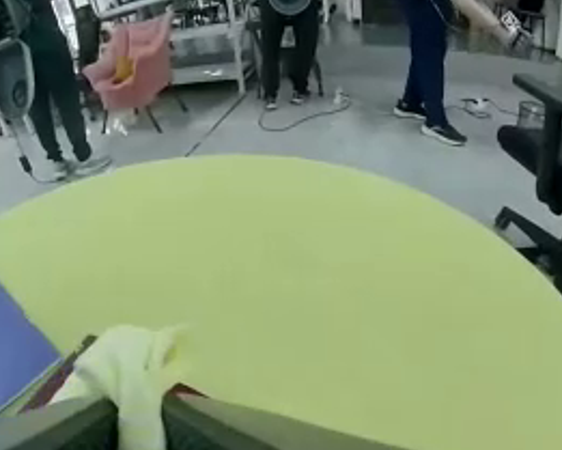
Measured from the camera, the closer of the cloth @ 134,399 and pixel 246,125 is the cloth @ 134,399.
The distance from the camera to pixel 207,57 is 3.8 m.
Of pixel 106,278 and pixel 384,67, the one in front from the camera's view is pixel 106,278.
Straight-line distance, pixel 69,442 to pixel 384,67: 3.9 m.
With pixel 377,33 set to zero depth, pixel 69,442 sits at -4.7 m.
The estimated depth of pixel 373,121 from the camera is 2.4 m.
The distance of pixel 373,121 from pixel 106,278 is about 2.5 m.
